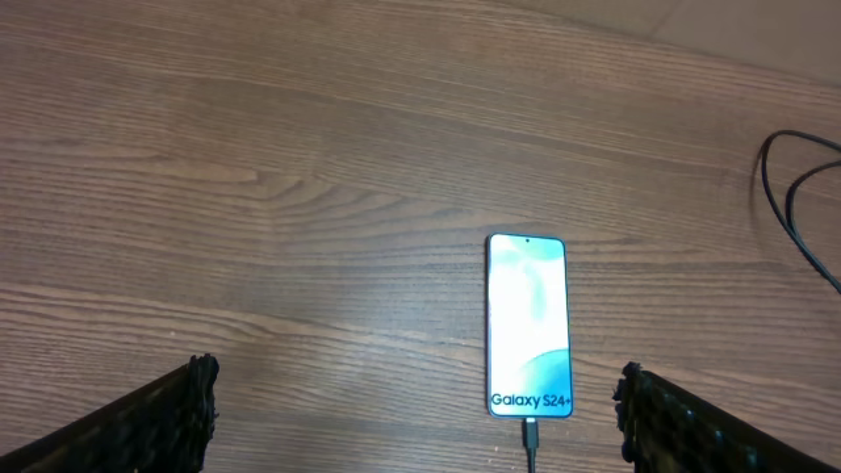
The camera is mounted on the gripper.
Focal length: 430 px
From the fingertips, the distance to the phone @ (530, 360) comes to 0.295 meters.
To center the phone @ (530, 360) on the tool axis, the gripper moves 0.093 meters right and 0.183 meters down.
